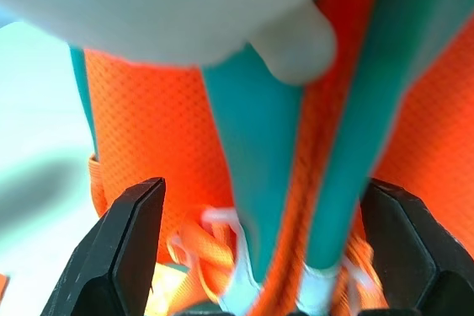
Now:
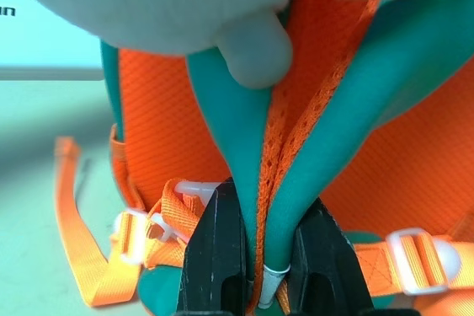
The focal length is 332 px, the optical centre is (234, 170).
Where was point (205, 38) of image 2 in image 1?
moved
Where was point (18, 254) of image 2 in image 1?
out of view
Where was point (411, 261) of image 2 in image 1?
out of view
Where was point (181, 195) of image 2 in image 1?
moved
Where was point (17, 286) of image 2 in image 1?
out of view
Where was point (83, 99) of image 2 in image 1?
out of view
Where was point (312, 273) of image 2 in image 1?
on the gripper
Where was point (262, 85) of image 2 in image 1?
moved
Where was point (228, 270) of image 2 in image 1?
on the gripper
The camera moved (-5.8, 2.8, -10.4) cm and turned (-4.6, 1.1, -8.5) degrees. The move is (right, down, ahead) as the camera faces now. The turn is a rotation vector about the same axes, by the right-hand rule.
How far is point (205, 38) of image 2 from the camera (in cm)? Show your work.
Same point in image 1: it moved, so can't triangulate
Estimated depth ≈ 7.0 cm
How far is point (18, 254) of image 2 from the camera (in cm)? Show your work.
Same point in image 1: out of view, so can't triangulate
Estimated depth ≈ 29.0 cm
